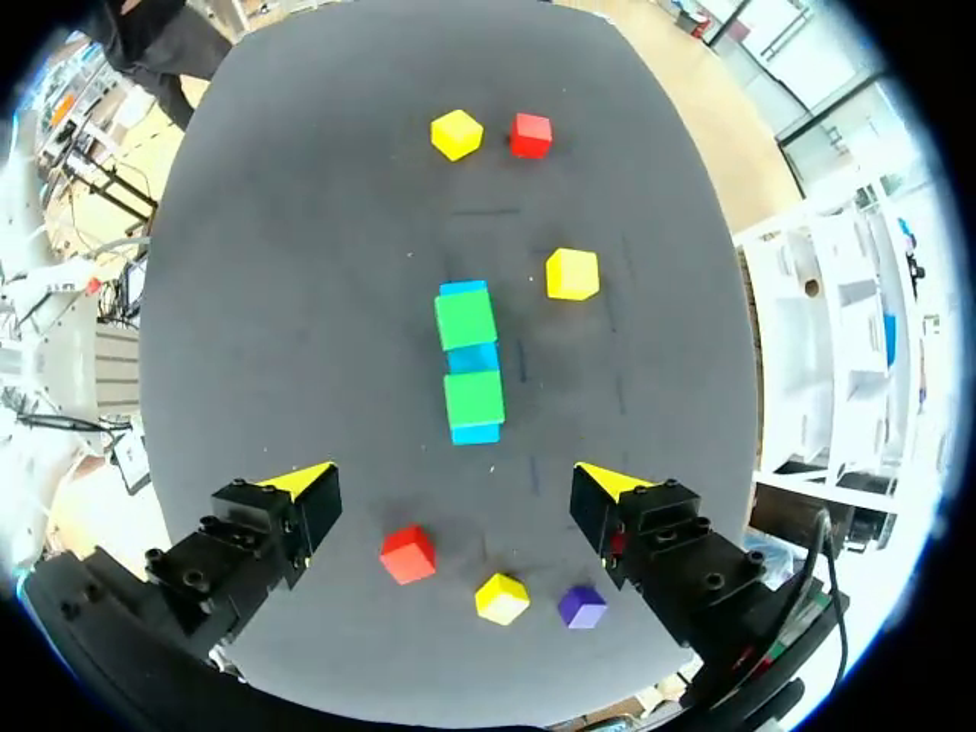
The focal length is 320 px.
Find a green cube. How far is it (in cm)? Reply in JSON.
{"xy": [465, 321], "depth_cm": 17.7}
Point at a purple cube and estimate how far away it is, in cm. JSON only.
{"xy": [581, 606], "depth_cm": 20.2}
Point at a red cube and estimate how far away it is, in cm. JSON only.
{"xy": [529, 130], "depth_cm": 22.4}
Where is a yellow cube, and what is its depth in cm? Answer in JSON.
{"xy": [455, 133], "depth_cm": 21.7}
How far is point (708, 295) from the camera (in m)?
0.264
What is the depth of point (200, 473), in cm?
20.5
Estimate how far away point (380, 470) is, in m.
0.224
